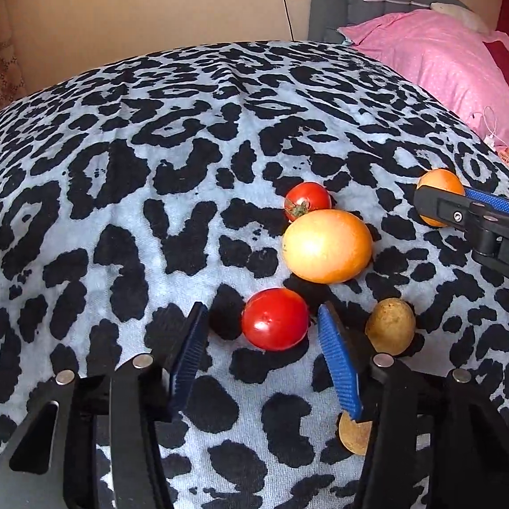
With the gripper opened to 50 mm, will the red tomato seen at (275,317) fit between the fingers? yes
